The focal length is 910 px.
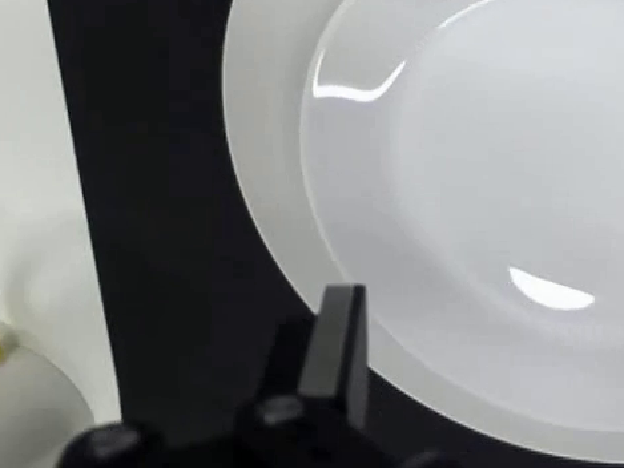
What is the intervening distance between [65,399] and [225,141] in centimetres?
22.1

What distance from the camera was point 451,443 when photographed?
40.5 centimetres

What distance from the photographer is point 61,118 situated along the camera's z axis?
1.386 feet

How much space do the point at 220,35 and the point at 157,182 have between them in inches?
3.41

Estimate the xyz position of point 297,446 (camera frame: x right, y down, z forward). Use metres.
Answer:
(-0.001, 0.025, 0.110)

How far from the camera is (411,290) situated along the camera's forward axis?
345 millimetres

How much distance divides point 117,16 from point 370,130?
121 mm

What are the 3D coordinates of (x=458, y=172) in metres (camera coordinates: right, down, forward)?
(0.052, -0.022, 0.316)

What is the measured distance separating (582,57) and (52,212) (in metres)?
0.282

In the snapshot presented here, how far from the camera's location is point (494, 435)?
0.356 metres

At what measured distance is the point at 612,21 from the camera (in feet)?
0.863

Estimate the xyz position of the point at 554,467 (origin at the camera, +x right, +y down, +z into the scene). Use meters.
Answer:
(0.104, 0.100, 0.384)

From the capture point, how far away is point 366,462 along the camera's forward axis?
0.103 m

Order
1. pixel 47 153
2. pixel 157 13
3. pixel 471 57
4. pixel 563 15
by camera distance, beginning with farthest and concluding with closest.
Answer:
pixel 47 153 → pixel 157 13 → pixel 471 57 → pixel 563 15

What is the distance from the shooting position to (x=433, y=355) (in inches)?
13.87

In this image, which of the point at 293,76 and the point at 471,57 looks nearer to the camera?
the point at 471,57

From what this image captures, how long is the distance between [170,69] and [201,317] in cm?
12.8

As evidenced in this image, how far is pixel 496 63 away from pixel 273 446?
0.205 m

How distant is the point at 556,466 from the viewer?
1.255 ft

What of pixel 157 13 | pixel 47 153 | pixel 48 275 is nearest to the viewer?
pixel 157 13

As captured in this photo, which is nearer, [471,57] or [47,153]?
[471,57]

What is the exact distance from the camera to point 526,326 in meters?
0.334

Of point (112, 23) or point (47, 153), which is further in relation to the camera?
point (47, 153)
